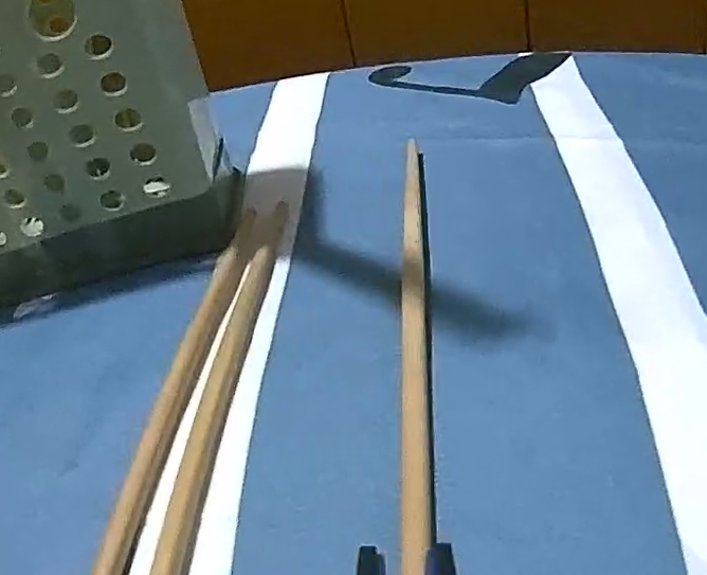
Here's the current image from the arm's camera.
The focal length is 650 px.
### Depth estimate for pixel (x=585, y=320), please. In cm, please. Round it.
roughly 18 centimetres

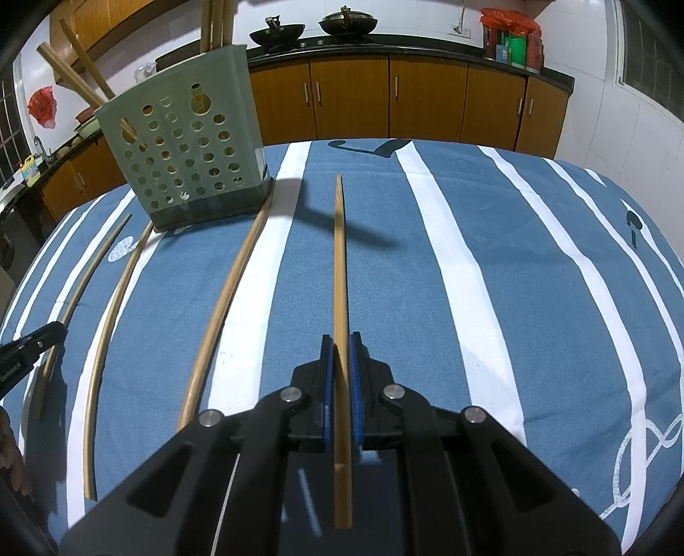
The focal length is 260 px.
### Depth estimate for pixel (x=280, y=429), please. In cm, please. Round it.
roughly 6 centimetres

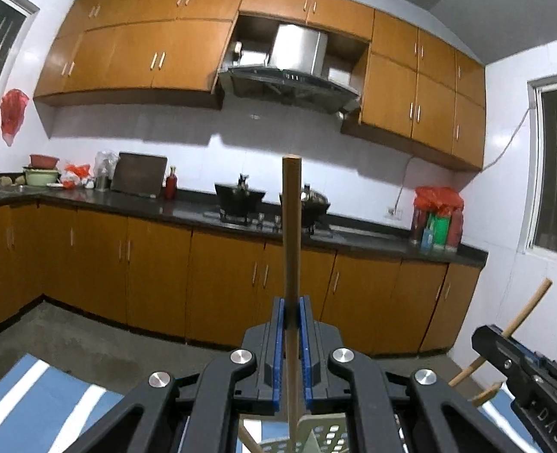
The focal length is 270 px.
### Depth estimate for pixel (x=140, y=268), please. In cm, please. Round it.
roughly 132 centimetres

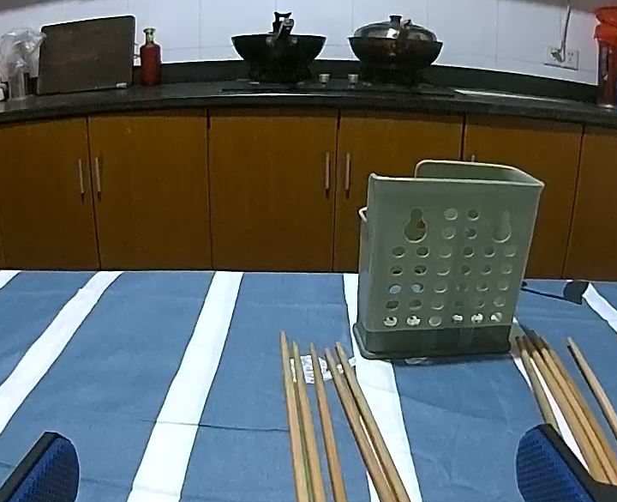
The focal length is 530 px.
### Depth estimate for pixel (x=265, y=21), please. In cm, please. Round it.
roughly 196 centimetres

